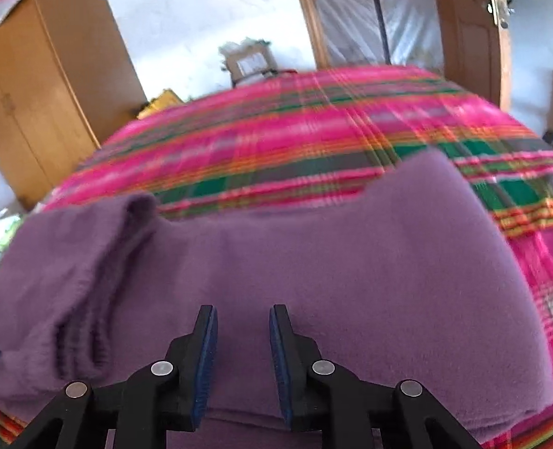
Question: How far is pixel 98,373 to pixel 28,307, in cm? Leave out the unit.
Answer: 12.1

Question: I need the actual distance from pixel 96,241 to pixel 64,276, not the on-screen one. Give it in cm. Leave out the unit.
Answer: 4.2

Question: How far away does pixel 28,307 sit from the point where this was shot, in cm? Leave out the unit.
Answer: 16.2

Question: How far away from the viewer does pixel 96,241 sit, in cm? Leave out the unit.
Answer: 16.5

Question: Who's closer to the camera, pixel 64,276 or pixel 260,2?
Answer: pixel 64,276

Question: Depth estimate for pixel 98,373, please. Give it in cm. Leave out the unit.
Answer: 11.3

